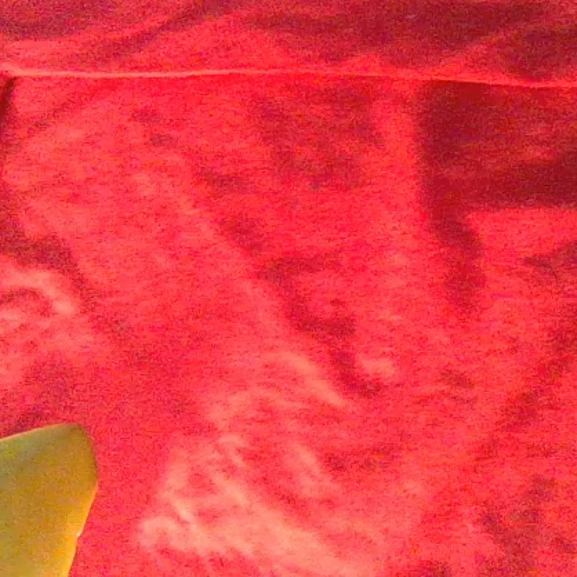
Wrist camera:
**in my own camera frame should I move up or down so I'm pointing straight at the red cloth at x=360, y=214
Format: JSON**
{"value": "up"}

**how much further forward from the jaw tips to the red cloth at x=360, y=214
In cm, please. Round it. Format: JSON**
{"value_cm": 8}

